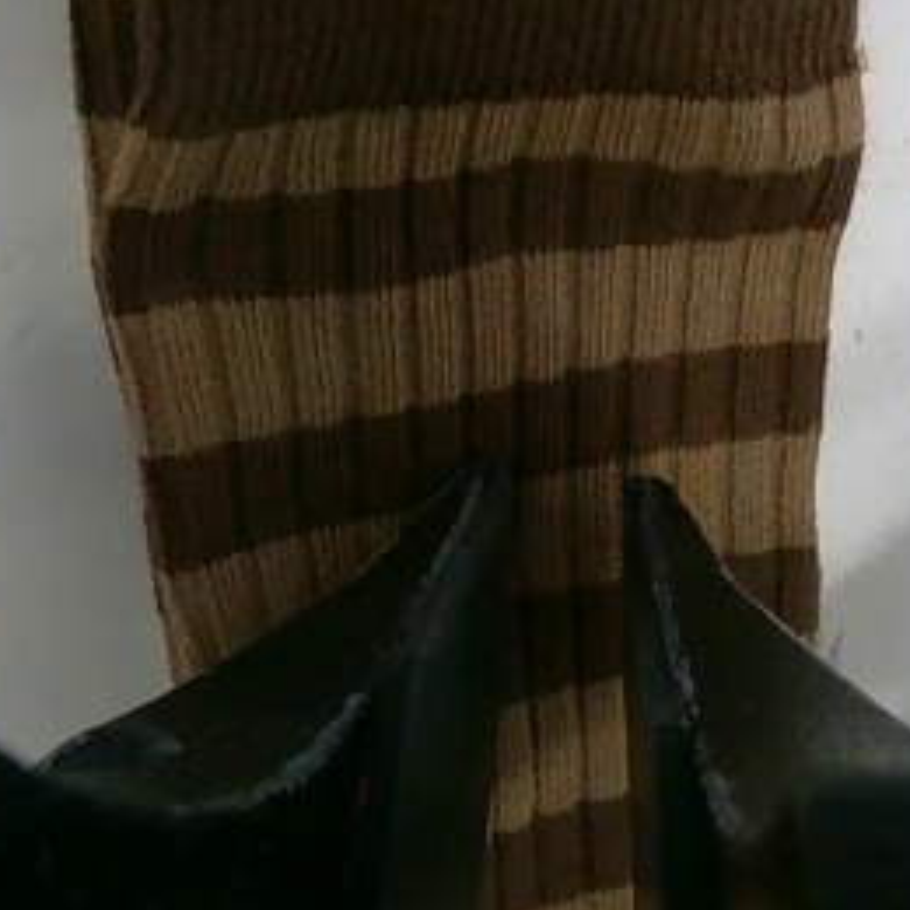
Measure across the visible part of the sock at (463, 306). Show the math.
Real span ≈ 7.8 cm
Endpoints: (103, 306), (827, 306)
Span in the image = 827 − 103 = 724 px
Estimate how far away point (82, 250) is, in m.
0.13
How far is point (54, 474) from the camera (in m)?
0.14
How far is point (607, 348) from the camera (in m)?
0.15
